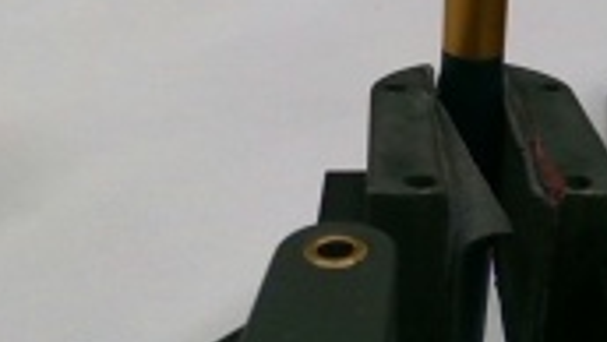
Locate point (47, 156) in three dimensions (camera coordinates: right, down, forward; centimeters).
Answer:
(-8.5, -0.6, 27.0)

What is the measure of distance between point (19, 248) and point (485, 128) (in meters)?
0.185

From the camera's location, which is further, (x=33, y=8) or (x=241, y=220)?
(x=33, y=8)

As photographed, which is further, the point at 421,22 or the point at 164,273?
the point at 421,22

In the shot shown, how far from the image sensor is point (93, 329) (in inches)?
8.32

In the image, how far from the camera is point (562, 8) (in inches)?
14.93

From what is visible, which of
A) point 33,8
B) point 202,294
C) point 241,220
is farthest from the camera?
point 33,8

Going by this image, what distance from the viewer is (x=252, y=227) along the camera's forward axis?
0.244m

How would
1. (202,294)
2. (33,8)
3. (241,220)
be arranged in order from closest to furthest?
(202,294), (241,220), (33,8)

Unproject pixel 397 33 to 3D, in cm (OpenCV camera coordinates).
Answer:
(4.4, -6.4, 35.2)

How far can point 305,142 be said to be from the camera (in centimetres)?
28.0

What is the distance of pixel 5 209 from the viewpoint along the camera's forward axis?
0.248m

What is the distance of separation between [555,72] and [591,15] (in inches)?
2.74

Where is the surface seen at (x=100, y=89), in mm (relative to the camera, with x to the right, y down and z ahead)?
(-77, -32, 306)

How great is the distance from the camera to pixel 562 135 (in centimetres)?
7.5

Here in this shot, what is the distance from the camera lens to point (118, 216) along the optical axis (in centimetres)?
24.7

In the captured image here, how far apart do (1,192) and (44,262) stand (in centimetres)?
3.8

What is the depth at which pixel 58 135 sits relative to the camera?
0.281m

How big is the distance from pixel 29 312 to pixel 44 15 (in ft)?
0.593

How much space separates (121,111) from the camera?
294 mm

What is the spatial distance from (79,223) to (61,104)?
7.1 cm

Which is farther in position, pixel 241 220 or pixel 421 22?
pixel 421 22
